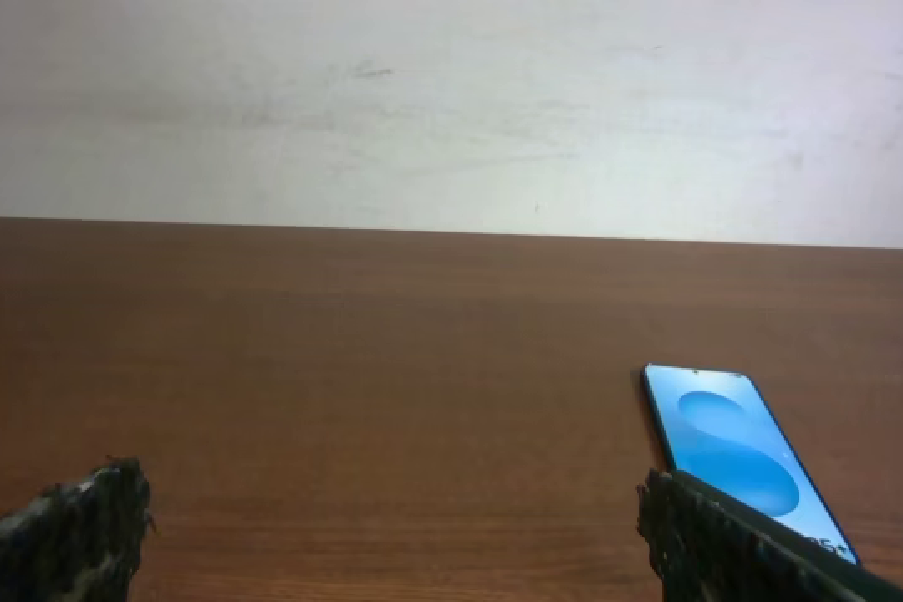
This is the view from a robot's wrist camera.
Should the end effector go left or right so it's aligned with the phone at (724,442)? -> right
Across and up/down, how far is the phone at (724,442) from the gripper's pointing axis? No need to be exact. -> right: 0.20 metres and down: 0.15 metres
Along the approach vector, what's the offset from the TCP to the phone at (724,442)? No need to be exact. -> roughly 0.19 metres
